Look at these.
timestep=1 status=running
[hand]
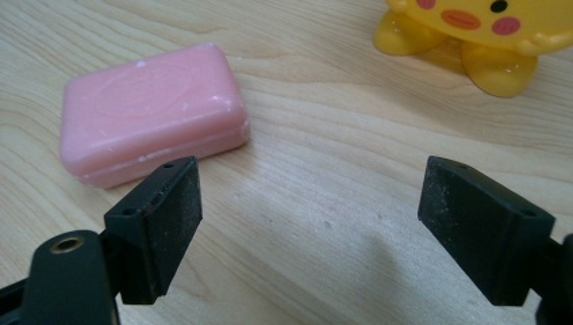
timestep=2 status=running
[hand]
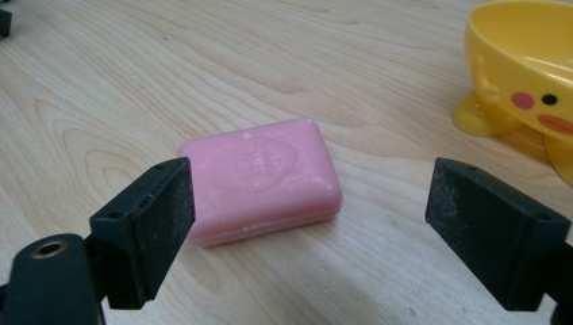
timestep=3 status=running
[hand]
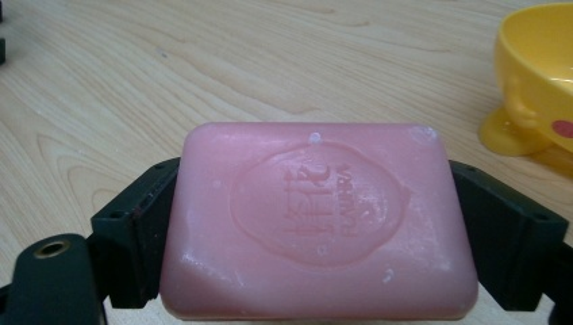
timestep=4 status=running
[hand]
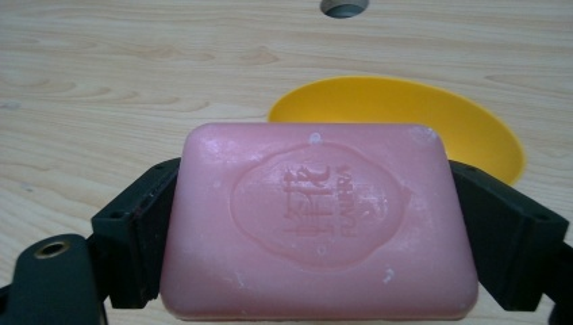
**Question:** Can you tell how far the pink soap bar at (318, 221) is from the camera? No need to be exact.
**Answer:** about 3 inches

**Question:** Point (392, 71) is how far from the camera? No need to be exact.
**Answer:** about 10 inches

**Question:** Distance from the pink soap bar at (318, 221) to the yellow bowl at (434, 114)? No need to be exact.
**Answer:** about 5 inches

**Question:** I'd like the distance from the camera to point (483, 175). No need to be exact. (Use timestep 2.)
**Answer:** about 3 inches

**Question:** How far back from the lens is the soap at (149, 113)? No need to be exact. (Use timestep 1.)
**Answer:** about 5 inches

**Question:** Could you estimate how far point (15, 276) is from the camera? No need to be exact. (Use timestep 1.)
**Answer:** about 4 inches

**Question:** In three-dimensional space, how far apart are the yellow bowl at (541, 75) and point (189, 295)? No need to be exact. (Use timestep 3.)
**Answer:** about 6 inches

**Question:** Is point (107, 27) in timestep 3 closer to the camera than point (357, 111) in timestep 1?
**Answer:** no

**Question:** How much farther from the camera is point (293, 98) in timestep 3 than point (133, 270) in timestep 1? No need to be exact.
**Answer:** 5 inches

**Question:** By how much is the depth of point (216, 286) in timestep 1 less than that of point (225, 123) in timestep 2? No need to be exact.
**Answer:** 3 inches

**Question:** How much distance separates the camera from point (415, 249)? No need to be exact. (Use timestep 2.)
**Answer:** about 6 inches

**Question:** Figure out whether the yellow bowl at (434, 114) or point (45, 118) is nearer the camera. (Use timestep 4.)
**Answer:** the yellow bowl at (434, 114)

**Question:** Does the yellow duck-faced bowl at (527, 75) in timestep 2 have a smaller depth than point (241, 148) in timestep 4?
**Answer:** no

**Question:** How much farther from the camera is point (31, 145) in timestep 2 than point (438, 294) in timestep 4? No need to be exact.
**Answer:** 5 inches

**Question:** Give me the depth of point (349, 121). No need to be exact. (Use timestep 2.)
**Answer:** about 8 inches

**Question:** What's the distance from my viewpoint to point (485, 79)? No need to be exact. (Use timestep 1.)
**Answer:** about 6 inches

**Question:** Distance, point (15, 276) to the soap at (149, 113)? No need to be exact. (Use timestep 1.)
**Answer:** about 3 inches

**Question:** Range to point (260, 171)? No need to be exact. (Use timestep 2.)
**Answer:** about 5 inches

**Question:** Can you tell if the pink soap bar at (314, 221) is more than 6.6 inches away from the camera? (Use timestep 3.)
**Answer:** no

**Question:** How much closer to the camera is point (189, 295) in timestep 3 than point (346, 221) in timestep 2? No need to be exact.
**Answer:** 3 inches

